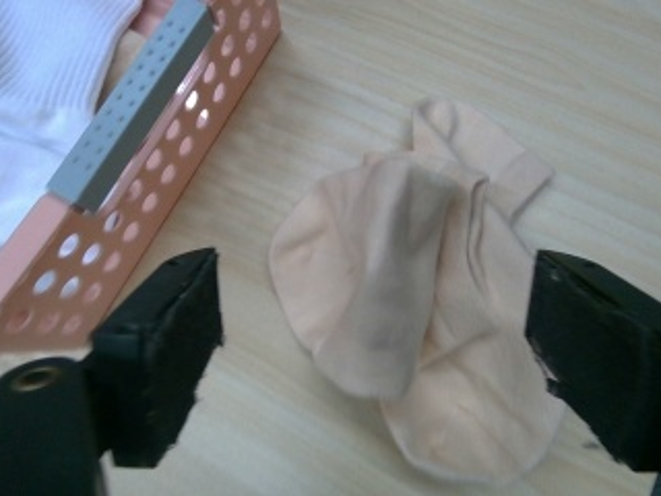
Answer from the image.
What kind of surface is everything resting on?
A light wood-grain surface
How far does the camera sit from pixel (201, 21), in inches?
5.8
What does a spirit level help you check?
Whether a surface is level or plumb
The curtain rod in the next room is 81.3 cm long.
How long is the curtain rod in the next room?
The curtain rod is 81.3 cm long.
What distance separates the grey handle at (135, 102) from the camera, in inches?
5.5
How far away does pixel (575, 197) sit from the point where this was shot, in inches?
8.3
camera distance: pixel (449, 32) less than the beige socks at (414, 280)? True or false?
false
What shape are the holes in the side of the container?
Round or slightly oval
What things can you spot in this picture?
I can see beige socks, a pink basket with a grey handle, white ribbed fabric and black gripper jaws.
